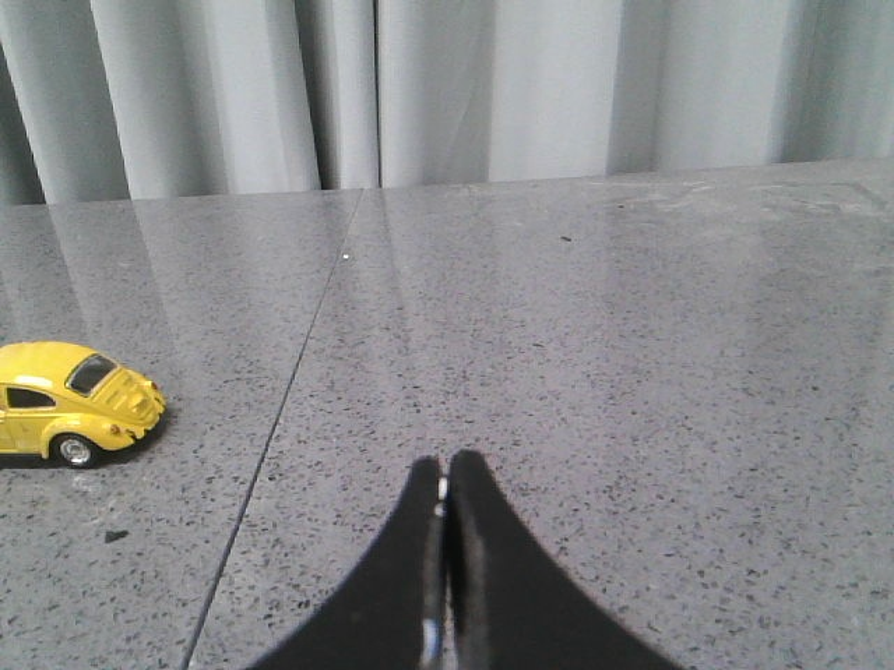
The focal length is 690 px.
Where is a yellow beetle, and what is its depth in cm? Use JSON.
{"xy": [73, 404], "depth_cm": 27.2}
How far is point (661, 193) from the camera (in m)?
0.608
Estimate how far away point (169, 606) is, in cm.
21.2
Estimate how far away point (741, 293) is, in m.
0.401
